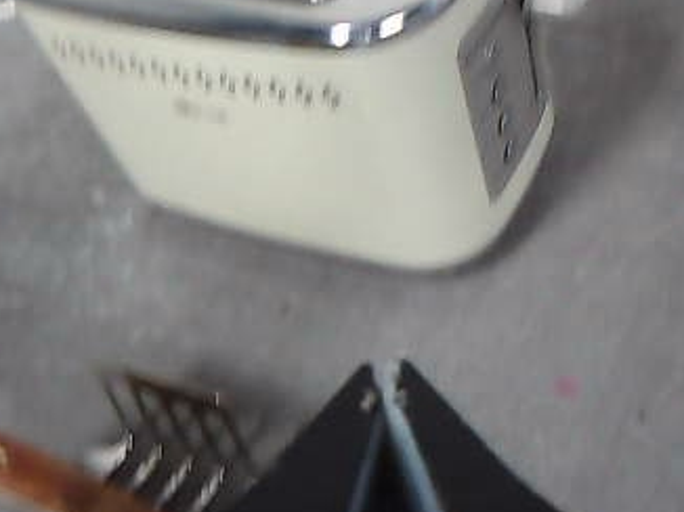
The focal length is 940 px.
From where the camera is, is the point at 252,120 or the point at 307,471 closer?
the point at 307,471

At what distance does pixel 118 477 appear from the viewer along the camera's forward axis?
18.86 inches

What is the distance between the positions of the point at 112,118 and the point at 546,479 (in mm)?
282

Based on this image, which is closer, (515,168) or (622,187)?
(515,168)

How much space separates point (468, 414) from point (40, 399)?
0.765 feet

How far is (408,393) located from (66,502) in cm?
25.3

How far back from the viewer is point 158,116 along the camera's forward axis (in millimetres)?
470

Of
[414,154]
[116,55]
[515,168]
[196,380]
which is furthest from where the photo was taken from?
[196,380]

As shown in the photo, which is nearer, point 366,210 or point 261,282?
point 366,210

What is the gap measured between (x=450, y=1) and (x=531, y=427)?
19.8 centimetres

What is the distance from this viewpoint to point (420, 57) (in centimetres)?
37.6

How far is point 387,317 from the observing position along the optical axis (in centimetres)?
49.5

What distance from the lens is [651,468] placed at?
1.350ft

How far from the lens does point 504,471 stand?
0.325ft

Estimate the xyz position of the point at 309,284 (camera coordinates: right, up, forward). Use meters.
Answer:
(-0.018, -0.016, 0.523)

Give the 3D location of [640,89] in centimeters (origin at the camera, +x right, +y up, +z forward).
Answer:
(17.6, 9.8, 54.5)

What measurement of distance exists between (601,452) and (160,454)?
0.699 ft

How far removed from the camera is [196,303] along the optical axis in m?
0.535

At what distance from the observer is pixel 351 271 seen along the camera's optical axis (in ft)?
1.707

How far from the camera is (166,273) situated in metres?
0.554

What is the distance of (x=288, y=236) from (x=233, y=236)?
59 millimetres

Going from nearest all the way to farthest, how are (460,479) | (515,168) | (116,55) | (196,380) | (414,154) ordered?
(460,479) → (414,154) → (116,55) → (515,168) → (196,380)

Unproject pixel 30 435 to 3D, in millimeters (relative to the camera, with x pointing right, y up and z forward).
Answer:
(-162, -93, 510)
